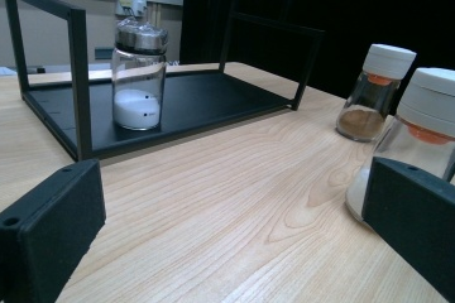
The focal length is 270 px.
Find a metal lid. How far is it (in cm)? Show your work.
Location: (140, 39)
Edges: (115, 31), (167, 41)
Apparent size = √((167 − 115)² + (41 − 31)²) = 53 px
True size ≈ 5.7 cm
Depth = focal length × true size / apparent size = 270 × 5.7 / 53 = 29.0 cm
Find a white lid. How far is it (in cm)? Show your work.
Location: (388, 61)
Edges: (385, 76), (392, 47)
Apparent size = √((392 − 385)² + (76 − 47)²) = 30 px
True size ≈ 3.9 cm
Depth = focal length × true size / apparent size = 270 × 3.9 / 30 = 35.1 cm
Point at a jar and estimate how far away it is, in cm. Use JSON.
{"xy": [362, 116], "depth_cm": 42.5}
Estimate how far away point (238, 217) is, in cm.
25.3
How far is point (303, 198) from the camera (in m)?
0.294
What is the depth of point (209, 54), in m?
1.528
